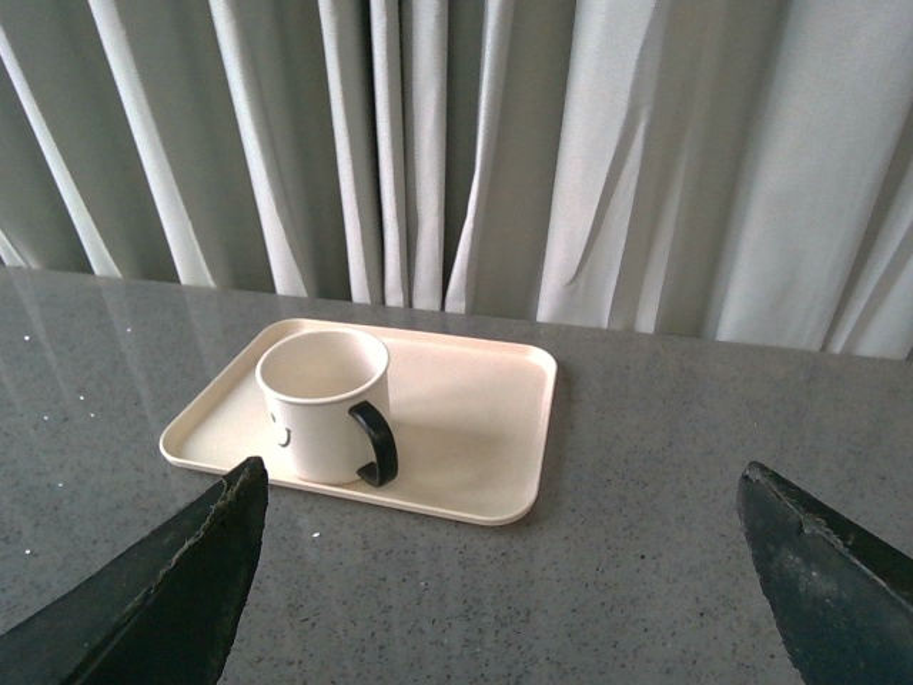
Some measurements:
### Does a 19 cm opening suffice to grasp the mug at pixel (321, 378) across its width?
yep

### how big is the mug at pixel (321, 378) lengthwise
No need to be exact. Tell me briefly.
It's 12 cm long.

